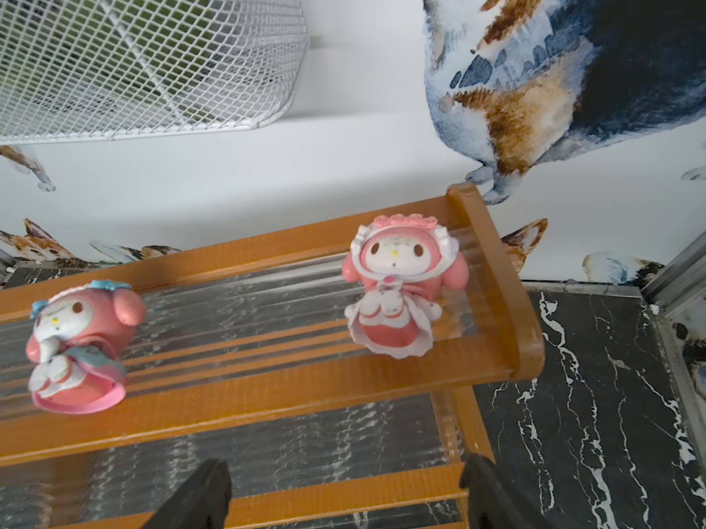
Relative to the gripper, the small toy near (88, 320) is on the left.
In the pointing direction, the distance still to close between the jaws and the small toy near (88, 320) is 7.3 cm.
